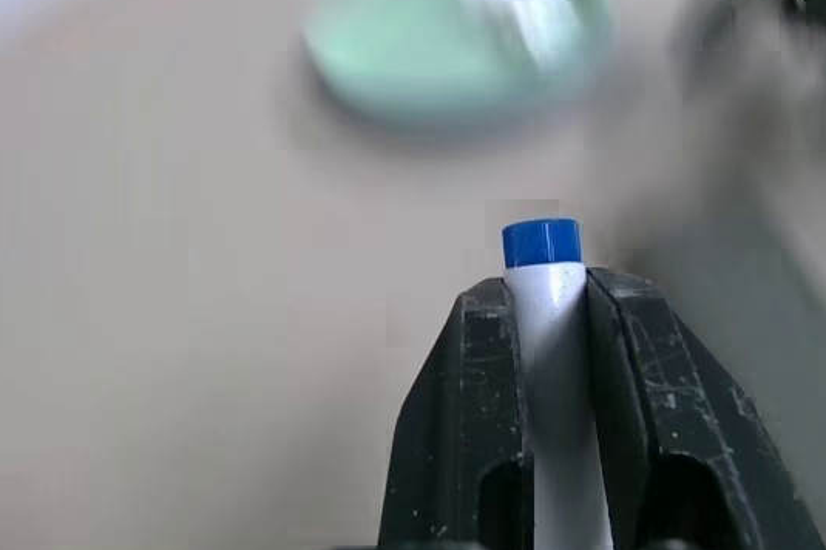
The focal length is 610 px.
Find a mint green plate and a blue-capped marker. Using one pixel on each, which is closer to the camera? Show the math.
Mint green plate: pixel (462, 34), depth ≈ 37.5 cm
Blue-capped marker: pixel (544, 269), depth ≈ 9.2 cm
Comparison: 9.2 < 37.5
Closer: blue-capped marker
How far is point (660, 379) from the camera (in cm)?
6.6
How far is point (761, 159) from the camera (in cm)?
29.0
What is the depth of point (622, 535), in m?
0.07
